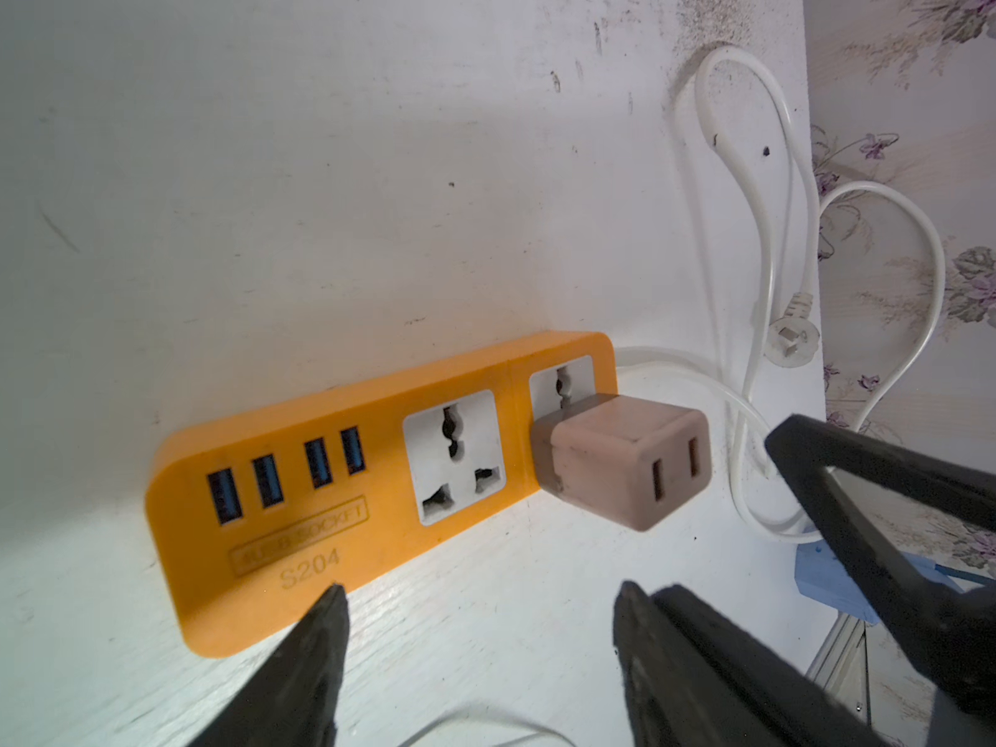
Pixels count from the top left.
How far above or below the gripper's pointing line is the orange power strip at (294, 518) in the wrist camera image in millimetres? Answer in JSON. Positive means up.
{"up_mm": 7}
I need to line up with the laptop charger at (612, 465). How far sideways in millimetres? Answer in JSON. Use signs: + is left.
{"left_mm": -36}
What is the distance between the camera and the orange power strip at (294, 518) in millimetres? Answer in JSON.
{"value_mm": 108}
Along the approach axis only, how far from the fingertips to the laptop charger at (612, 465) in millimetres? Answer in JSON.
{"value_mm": 35}
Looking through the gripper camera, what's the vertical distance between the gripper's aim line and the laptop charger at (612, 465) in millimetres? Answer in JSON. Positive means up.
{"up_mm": 10}
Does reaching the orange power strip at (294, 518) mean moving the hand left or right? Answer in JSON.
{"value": "left"}
